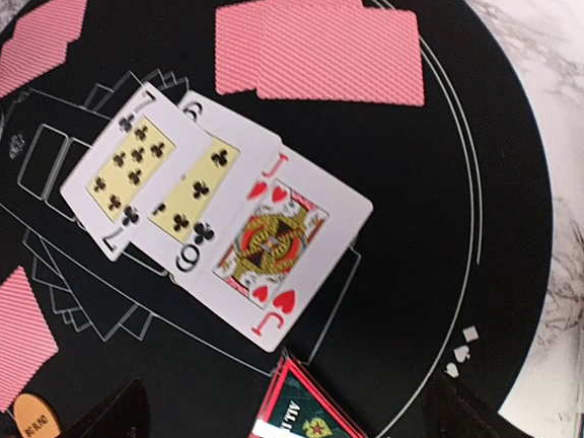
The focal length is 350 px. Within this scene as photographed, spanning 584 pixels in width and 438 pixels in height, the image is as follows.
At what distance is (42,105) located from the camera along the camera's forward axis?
7.74 inches

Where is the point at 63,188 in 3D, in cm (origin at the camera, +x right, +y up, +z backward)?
(-14.3, 2.0, -18.6)

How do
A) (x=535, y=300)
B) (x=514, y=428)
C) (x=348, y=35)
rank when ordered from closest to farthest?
1. (x=514, y=428)
2. (x=535, y=300)
3. (x=348, y=35)

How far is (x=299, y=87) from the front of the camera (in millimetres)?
175

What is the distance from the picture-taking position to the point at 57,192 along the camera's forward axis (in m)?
0.186

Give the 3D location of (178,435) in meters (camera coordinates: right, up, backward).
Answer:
(-0.062, -0.120, -0.161)

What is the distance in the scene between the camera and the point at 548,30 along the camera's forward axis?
16.7 centimetres

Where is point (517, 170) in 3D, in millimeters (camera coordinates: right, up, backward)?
(120, 26, -158)

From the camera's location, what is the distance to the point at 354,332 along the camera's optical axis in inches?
6.25

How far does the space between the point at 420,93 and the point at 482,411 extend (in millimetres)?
152

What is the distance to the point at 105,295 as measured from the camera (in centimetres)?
17.5

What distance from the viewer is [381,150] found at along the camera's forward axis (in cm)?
16.7

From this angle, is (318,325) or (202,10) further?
(202,10)

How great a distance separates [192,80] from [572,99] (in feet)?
0.763

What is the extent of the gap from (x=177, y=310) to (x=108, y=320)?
4.6cm

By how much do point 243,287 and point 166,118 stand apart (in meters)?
0.102

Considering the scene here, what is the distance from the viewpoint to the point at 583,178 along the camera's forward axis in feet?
0.509

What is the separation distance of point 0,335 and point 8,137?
5.79 inches

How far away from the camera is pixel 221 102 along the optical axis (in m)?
0.179

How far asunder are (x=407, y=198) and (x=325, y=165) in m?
0.043

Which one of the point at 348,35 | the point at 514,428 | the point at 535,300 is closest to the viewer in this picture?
the point at 514,428

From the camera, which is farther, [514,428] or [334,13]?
[334,13]
